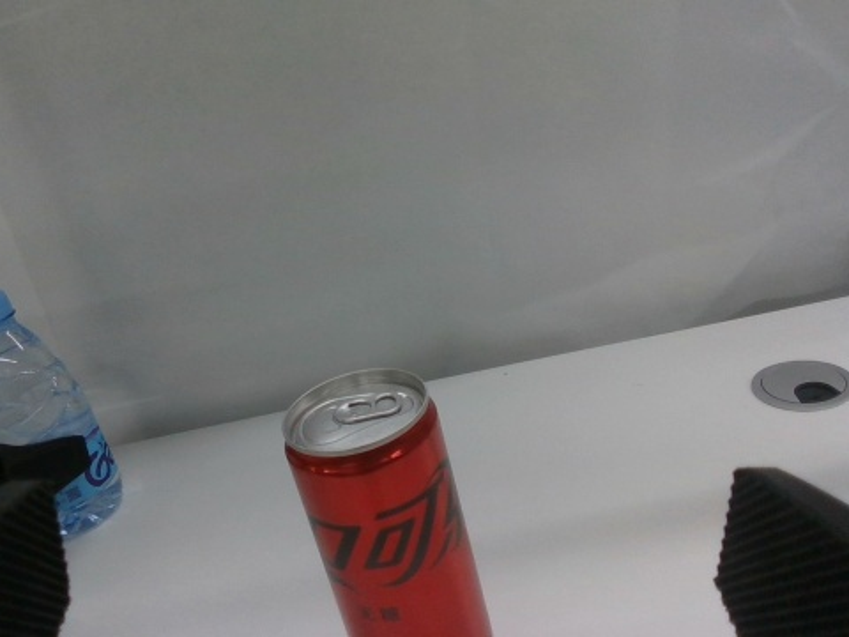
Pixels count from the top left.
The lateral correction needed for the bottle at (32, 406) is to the left.
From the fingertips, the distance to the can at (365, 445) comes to 0.14 m.
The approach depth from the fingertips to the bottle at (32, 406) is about 0.36 m.
